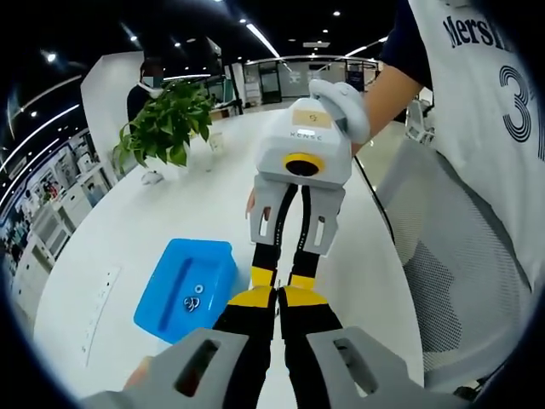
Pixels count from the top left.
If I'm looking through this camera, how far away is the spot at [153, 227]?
39.0 centimetres.

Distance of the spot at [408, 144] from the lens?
28.0 centimetres.

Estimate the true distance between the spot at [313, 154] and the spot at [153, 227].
45.4 centimetres.

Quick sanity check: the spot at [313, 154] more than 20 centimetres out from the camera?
No.

